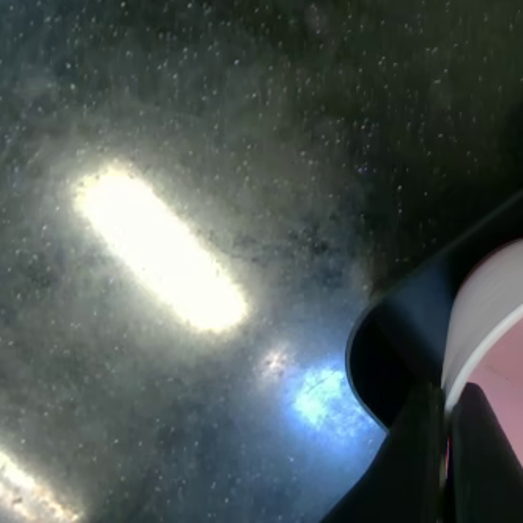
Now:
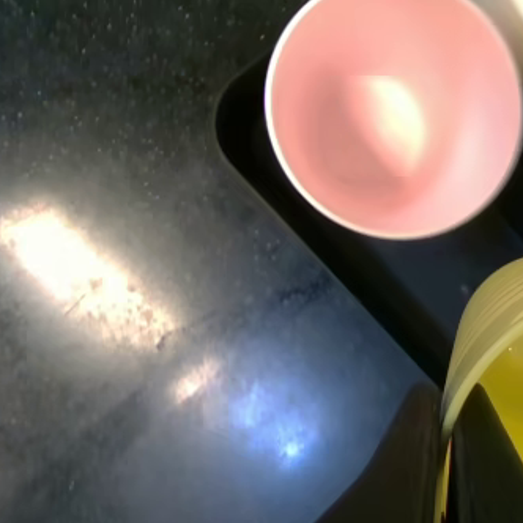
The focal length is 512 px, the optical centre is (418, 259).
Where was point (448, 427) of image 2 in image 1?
on the gripper
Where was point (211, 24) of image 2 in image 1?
[347, 172]
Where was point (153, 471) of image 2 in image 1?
out of view
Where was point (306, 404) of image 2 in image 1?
out of view
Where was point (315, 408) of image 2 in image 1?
out of view
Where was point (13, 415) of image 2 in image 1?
out of view
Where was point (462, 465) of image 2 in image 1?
on the gripper
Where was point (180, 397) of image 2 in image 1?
out of view
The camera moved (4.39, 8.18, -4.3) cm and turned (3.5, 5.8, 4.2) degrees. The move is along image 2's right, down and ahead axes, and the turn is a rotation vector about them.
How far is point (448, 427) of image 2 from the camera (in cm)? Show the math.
Same point in image 1: it moves with the camera, so can't triangulate
Depth ≈ 7.9 cm
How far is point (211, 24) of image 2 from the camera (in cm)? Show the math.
Same point in image 1: (347, 172)
Lens distortion: small
Corrected for the turn = (347, 172) rotated by (-3.5, -5.8, -4.2) degrees = (289, 210)
Disparity in y = 210 − 24 = 186 px
Pixels from centre = 210 − 259 = -49 px
Depth = (focal length × move down − pixels from centre × move ahead) ÷ disparity = (512 × 8.18 − (-49) × (-4.3)) ÷ 186 = (4188.16 − 210.7) ÷ 186 = 3977.46 ÷ 186 = 21.4 cm
